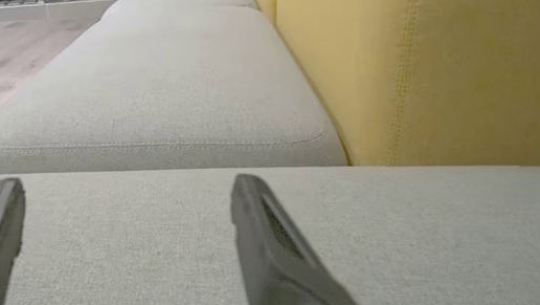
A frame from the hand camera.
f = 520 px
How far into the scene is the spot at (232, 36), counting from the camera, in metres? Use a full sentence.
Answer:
The camera is separated from the spot at (232, 36) by 1.141 metres.
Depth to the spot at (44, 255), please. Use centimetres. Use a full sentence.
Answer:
Along the camera's viewing axis, the spot at (44, 255) is 36.4 centimetres out.
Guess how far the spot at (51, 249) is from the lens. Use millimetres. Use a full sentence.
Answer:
The distance from the camera to the spot at (51, 249) is 370 millimetres.
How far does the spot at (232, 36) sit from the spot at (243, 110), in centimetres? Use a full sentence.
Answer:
The direct distance between the spot at (243, 110) and the spot at (232, 36) works out to 45.1 centimetres.
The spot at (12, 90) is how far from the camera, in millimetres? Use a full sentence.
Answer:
From where the picture was taken, the spot at (12, 90) is about 1880 millimetres away.
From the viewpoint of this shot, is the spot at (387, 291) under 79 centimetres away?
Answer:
Yep.
